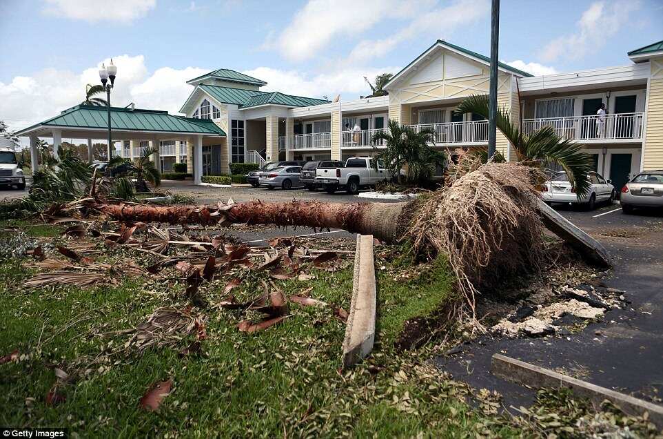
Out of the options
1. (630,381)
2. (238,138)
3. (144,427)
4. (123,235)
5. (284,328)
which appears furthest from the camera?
(238,138)

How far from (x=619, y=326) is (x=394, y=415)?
316 centimetres

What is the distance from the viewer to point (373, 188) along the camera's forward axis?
25641 millimetres

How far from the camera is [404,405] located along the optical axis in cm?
321

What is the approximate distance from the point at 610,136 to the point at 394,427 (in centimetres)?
2208

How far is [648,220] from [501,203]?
11.1 m

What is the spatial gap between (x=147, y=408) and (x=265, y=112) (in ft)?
110

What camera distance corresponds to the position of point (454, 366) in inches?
156

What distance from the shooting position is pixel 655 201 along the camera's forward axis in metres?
14.8

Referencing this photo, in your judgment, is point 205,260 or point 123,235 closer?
point 205,260

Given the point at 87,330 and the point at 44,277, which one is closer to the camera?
the point at 87,330

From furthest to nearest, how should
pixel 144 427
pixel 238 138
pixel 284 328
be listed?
pixel 238 138
pixel 284 328
pixel 144 427

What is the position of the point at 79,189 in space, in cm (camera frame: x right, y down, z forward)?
(-659, -78, 1206)

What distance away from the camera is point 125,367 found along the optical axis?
3586 mm

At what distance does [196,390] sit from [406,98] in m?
26.0

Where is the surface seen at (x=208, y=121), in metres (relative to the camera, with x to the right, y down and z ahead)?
(-9.81, -7.78, 36.78)

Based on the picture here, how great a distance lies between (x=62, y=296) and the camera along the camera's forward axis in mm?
5316

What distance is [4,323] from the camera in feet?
14.4

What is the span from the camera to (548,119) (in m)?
22.7

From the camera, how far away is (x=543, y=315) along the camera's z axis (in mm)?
5199

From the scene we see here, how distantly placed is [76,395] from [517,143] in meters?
8.15

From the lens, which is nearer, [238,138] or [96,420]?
[96,420]

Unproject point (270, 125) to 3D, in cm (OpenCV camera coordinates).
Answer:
(-459, -708, 3472)
